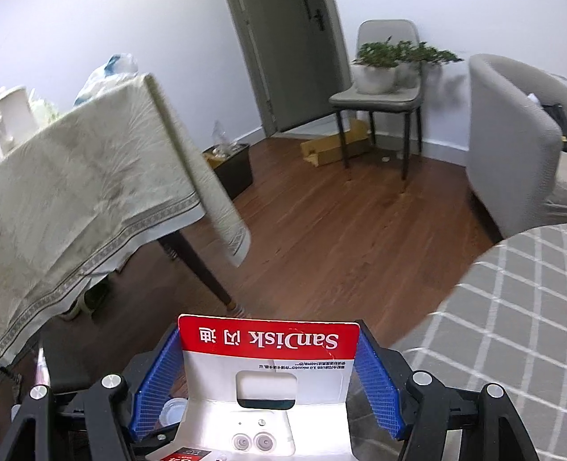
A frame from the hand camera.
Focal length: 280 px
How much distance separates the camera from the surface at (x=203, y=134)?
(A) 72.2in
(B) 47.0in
A
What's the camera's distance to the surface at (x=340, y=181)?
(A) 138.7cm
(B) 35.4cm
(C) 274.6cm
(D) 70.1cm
A
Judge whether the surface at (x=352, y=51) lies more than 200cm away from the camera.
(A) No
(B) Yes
A
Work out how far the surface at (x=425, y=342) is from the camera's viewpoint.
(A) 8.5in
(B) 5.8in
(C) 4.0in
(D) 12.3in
B
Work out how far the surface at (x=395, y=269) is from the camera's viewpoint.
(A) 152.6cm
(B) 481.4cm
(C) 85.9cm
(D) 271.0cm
C
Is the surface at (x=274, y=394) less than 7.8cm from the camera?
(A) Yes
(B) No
B
